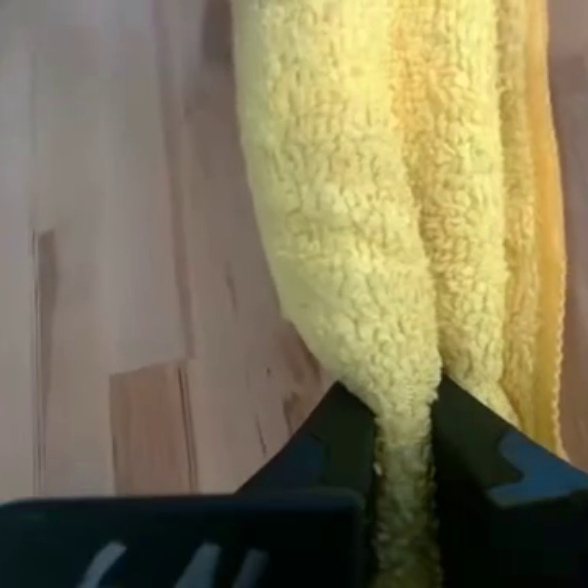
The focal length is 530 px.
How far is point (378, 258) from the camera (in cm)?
9.6
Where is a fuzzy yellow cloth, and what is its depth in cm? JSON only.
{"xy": [397, 139], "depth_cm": 10.3}
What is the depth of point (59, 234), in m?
0.21
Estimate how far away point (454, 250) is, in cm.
10.2
